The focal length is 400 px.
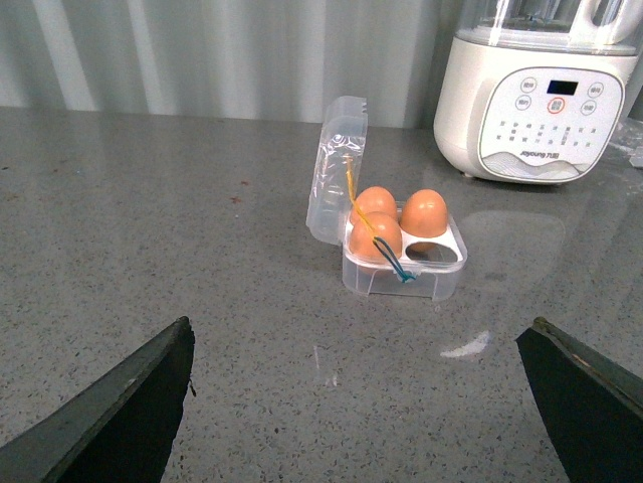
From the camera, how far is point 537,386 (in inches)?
3.70

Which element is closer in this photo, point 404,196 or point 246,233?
point 246,233

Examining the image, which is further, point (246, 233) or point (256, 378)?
point (246, 233)

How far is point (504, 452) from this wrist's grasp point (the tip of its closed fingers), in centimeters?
17.5

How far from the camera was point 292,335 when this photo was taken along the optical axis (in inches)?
11.27

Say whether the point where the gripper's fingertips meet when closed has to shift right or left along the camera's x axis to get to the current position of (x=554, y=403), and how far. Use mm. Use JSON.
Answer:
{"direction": "right", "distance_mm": 43}

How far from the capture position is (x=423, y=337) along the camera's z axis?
29.1cm

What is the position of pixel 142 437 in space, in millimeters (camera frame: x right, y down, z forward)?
(-34, 36, 76)

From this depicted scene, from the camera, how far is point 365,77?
0.71 meters

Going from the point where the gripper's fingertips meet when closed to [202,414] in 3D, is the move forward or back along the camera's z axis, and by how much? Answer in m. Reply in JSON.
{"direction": "forward", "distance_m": 0.129}

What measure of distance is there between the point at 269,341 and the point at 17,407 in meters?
0.15

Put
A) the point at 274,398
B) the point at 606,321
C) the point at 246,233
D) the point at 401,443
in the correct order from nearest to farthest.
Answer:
the point at 401,443
the point at 274,398
the point at 606,321
the point at 246,233

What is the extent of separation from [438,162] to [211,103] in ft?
1.40

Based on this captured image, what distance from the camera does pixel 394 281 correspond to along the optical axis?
0.32 metres

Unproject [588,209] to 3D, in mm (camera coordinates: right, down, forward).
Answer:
(327, -46, 485)

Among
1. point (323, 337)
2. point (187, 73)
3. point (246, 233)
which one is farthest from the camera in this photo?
point (187, 73)

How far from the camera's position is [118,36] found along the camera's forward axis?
0.68 meters

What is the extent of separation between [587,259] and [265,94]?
57.4 cm

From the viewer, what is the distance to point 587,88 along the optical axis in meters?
0.44

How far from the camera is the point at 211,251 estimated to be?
37.4cm

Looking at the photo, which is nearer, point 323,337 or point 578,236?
point 323,337

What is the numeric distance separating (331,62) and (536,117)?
14.66 inches

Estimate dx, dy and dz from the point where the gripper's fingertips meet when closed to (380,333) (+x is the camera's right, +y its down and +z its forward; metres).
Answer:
(0.034, 0.041, 0.191)

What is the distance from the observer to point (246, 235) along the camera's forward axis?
1.309ft

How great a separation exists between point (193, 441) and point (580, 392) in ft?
0.65

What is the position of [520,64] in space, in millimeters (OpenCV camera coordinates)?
(224, -204, 445)

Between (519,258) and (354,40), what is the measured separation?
48.4 centimetres
